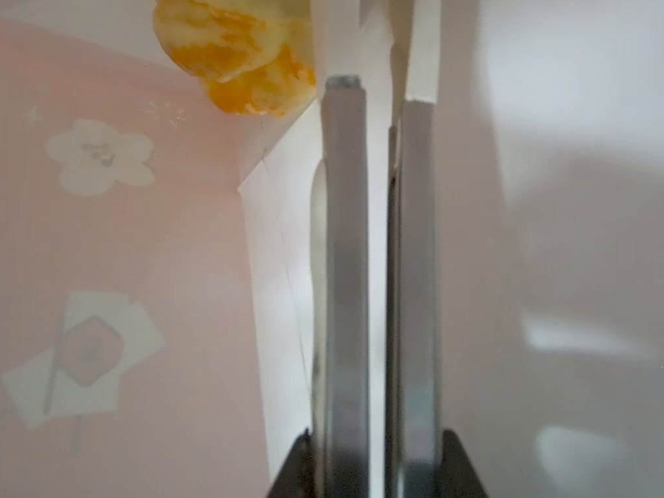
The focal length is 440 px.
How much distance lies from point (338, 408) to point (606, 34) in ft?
0.302

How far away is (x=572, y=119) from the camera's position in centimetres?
9.4

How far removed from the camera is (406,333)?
82 millimetres

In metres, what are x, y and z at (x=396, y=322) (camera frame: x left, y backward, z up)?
(-0.013, -0.083, -0.013)

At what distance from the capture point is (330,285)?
8.2 centimetres

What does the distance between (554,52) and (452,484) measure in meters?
0.089

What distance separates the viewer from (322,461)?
7.8 cm

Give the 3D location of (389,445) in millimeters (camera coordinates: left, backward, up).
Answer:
(-11, -85, -34)

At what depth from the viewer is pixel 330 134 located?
0.281 feet

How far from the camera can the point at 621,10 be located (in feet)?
0.285

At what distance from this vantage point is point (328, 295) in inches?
3.23

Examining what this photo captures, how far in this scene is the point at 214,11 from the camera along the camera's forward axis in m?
0.172

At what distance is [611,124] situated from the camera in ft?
0.291

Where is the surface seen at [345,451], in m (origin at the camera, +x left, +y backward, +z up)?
(-0.003, -0.077, -0.031)
